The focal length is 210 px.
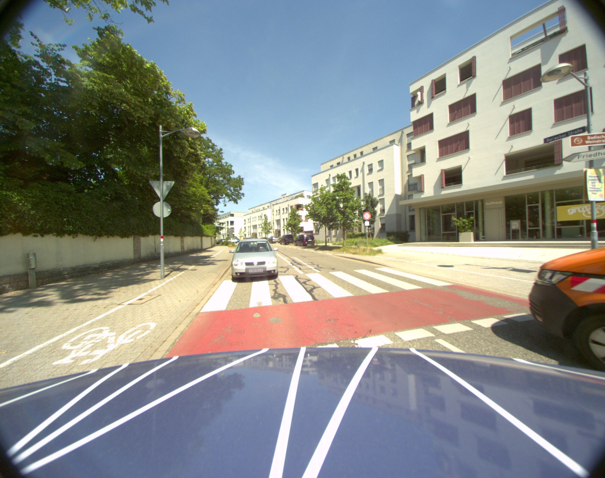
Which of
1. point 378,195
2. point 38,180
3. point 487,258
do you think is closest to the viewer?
point 38,180

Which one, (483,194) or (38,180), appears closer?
(38,180)

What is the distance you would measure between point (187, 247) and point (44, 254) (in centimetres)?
1137

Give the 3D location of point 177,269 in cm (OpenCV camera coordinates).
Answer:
(-628, 138, 1053)

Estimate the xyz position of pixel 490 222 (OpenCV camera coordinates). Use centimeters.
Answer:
(1512, -149, 1717)

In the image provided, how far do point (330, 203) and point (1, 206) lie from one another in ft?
52.3

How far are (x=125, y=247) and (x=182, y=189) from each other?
421 centimetres

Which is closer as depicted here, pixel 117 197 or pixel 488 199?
pixel 117 197

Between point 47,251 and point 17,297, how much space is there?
1.68 meters

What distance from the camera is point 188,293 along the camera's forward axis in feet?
21.3

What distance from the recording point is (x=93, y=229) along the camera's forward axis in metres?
8.55

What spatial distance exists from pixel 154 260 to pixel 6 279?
6.91 metres

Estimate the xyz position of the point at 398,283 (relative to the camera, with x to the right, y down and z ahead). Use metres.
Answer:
(3.04, 1.36, 6.79)

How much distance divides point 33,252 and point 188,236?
11708 mm

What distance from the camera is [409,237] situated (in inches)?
1181

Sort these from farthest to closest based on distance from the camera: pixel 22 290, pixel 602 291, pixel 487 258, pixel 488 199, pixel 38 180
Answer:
pixel 488 199 → pixel 487 258 → pixel 38 180 → pixel 22 290 → pixel 602 291

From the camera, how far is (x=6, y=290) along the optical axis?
6079mm

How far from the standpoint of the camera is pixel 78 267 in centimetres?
820

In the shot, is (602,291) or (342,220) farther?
(342,220)

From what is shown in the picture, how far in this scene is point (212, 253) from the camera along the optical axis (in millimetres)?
19300

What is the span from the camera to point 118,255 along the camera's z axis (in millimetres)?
10161

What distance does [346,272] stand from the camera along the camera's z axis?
30.1ft

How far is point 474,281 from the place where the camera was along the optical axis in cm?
673
